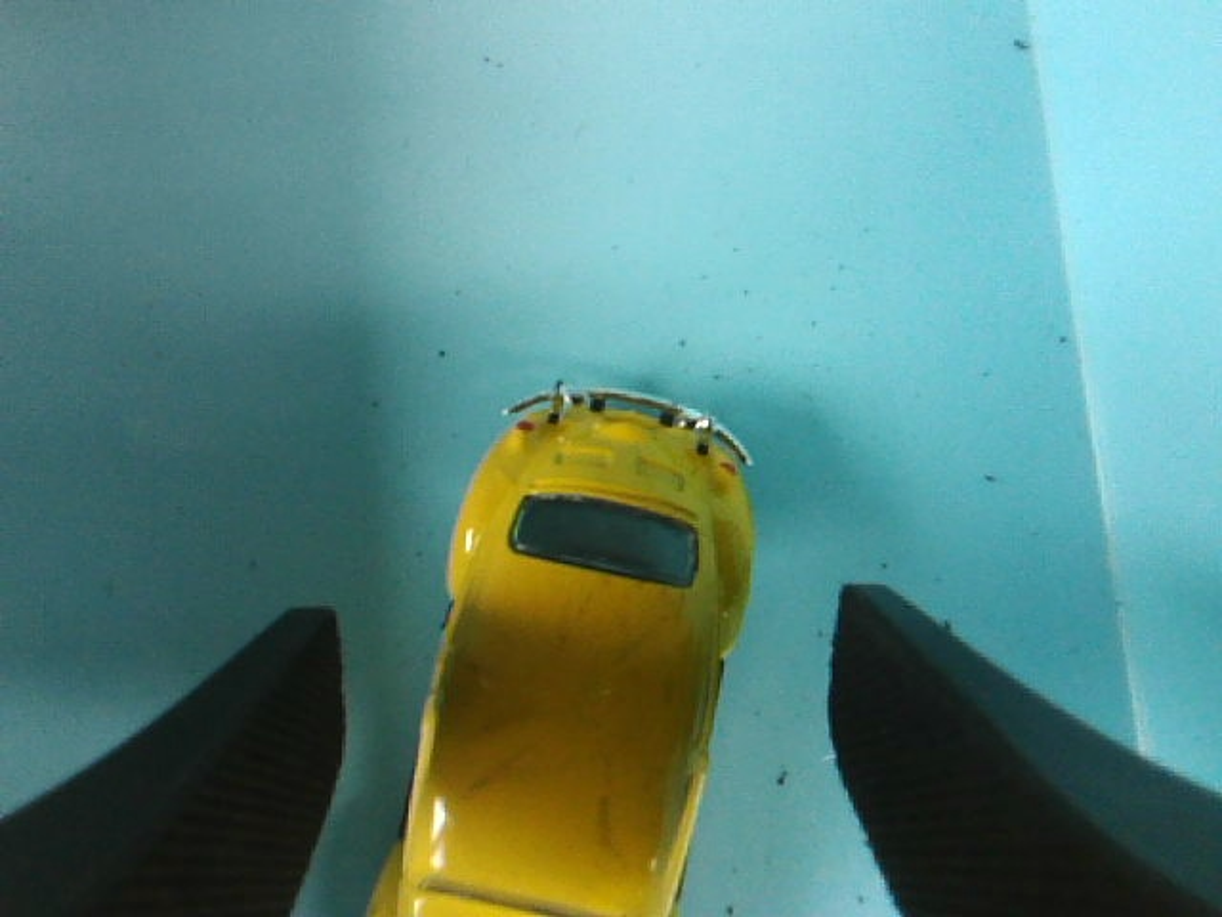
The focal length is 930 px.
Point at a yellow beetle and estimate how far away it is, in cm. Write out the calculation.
Pixel: (604, 533)
Edge pixels: (442, 641), (714, 702)
Size in the image = √((714 - 442)² + (702 - 641)²) = 279 px
Actual size ≈ 3.8 cm
Depth = focal length · actual size / size in the image = 930 · 3.8 / 279 = 12.7 cm
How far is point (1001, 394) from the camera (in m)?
0.17
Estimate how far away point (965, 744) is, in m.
0.08
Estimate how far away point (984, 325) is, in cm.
17.7
